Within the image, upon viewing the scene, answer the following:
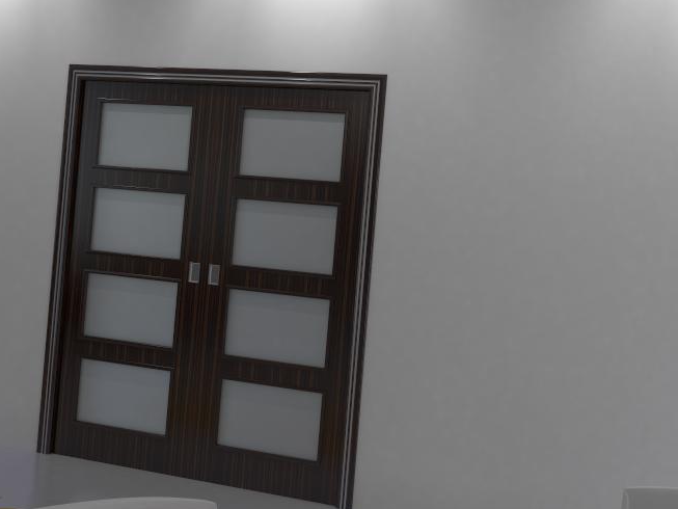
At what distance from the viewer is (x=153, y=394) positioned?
4.79m

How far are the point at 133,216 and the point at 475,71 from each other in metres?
1.92

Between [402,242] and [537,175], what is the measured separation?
2.28ft

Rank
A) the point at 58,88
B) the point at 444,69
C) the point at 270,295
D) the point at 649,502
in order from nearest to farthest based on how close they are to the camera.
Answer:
the point at 649,502 → the point at 444,69 → the point at 270,295 → the point at 58,88

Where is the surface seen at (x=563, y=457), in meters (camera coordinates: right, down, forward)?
(0.99, 0.89, 4.08)

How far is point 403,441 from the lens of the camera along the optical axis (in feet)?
14.2

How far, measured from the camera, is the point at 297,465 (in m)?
4.52

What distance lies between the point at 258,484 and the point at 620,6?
2812 millimetres

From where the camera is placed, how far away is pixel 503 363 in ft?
13.6

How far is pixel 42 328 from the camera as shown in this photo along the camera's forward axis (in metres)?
4.96

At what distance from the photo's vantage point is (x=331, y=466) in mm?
4457

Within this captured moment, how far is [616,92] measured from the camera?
3970mm

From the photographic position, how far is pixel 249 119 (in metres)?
4.59

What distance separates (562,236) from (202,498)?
207 centimetres

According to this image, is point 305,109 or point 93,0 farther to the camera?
point 93,0

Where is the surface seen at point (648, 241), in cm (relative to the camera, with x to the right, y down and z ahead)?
(133, -6, 394)

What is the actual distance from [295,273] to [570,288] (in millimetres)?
1311

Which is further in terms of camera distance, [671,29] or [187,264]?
[187,264]

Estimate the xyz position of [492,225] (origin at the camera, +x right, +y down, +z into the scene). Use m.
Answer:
(0.70, -0.13, 4.16)

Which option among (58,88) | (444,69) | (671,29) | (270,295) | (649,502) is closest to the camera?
(649,502)

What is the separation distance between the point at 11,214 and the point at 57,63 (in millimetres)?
849

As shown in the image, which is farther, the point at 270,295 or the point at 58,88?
the point at 58,88

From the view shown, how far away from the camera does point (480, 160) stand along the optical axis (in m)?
4.17
